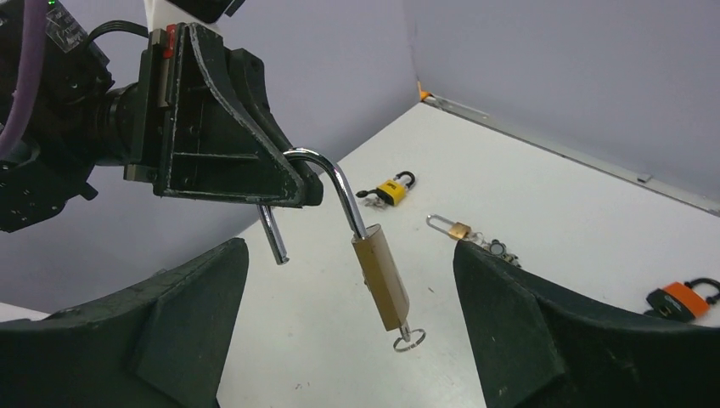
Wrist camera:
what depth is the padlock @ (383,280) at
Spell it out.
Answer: Eight inches
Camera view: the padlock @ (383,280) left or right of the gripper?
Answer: Right
